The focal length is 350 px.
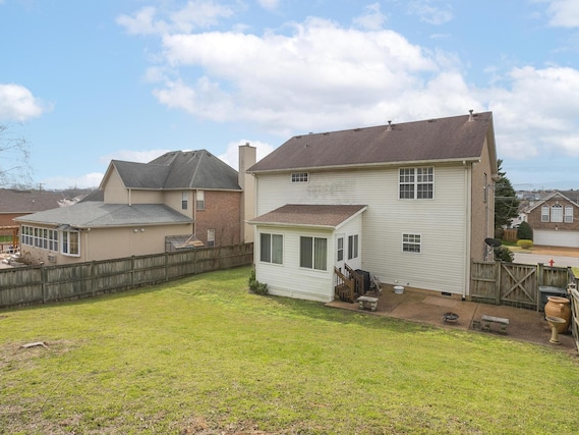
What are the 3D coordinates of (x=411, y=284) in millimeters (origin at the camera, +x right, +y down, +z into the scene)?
(5691, 3130, 16497)

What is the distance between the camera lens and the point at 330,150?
67.3ft

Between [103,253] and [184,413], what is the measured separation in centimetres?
1830

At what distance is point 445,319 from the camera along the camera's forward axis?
489 inches

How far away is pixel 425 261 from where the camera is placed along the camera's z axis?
52.9 ft

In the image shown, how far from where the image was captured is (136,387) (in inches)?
231

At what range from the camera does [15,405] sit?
5224 millimetres

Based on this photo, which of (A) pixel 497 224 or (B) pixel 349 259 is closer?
(B) pixel 349 259

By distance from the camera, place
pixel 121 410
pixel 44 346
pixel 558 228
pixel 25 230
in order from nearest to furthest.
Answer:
pixel 121 410 → pixel 44 346 → pixel 25 230 → pixel 558 228

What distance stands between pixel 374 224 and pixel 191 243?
535 inches

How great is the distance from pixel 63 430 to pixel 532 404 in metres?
7.08

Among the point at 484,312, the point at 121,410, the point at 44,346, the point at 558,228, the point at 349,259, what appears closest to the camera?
the point at 121,410

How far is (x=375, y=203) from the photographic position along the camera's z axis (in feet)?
57.2

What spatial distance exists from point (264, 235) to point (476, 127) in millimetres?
11235

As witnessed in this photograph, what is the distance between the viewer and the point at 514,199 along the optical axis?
38439mm

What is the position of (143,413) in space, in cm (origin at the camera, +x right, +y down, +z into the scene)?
(-209, 280, 504)

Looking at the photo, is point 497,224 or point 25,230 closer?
point 25,230

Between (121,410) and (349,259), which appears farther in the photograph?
(349,259)

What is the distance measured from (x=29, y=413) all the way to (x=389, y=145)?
1724cm

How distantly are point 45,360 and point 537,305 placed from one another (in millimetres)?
16008

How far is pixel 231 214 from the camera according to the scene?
2875 cm

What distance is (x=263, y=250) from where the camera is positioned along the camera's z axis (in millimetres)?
17160

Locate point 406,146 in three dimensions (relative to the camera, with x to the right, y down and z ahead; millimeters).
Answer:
(5796, -3532, 17529)
